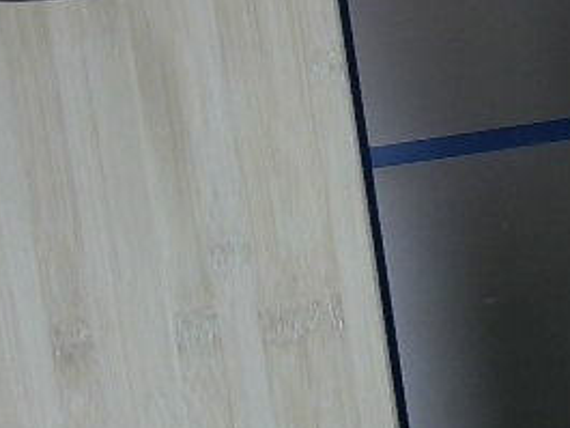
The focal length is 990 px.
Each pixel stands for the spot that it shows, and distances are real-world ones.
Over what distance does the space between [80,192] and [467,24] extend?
189mm

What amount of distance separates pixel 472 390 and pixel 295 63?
172 millimetres

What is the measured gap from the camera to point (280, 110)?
44.7cm

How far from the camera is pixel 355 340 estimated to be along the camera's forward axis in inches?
17.98

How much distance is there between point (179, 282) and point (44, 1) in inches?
5.51

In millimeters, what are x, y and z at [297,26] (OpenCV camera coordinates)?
(6, -83, 442)

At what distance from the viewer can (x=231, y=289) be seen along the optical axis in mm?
462

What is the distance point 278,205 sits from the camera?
0.453 m

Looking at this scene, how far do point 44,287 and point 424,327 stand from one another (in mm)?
174

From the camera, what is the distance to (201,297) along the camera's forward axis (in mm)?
464

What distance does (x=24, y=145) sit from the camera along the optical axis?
467 millimetres

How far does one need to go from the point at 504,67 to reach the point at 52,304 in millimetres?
231

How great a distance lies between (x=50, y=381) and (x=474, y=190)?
0.212 m

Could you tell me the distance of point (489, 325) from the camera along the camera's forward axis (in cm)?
45.6

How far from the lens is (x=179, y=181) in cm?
45.9

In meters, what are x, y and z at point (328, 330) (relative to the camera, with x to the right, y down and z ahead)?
(0.020, 0.053, 0.458)

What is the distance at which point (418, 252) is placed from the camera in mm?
456

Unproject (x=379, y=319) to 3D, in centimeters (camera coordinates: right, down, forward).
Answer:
(4.3, 4.8, 45.4)
